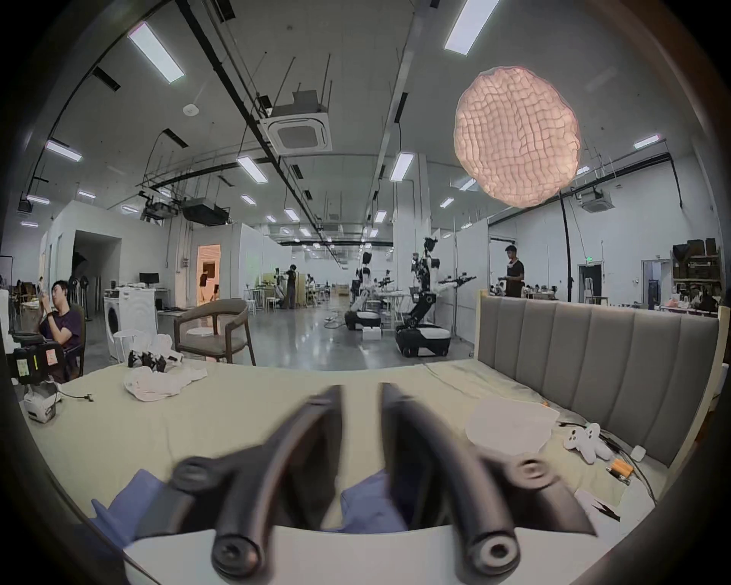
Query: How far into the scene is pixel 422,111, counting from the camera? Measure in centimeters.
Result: Approx. 375.4cm.
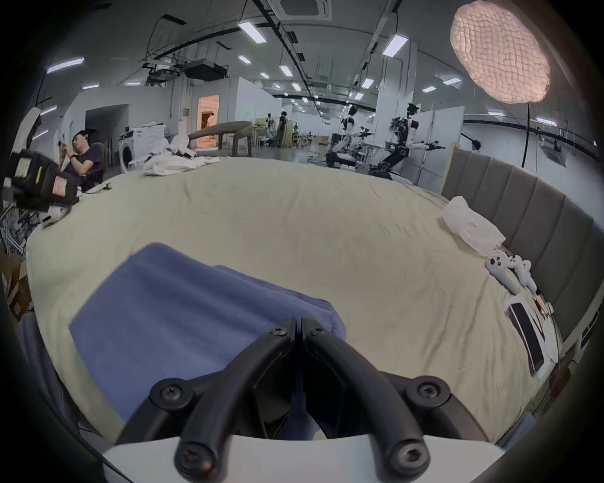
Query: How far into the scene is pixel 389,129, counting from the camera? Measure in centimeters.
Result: Approx. 440.7cm.
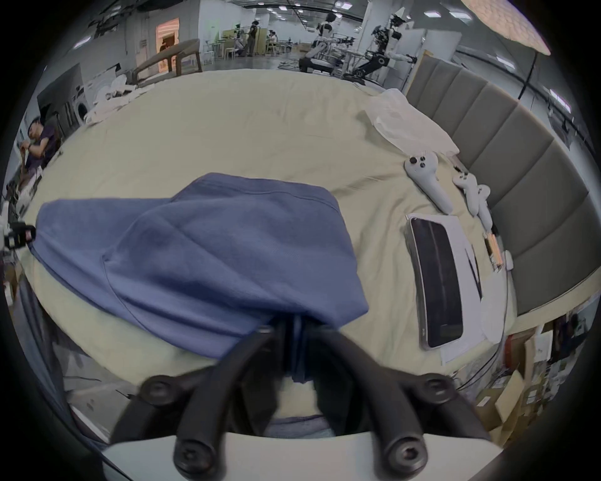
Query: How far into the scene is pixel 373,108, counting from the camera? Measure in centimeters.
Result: Approx. 33.7cm.
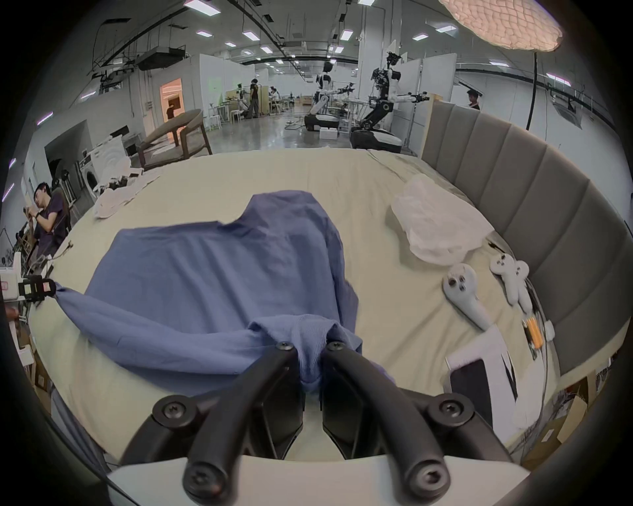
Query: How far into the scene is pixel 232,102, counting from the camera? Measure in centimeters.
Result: Approx. 468.4cm.
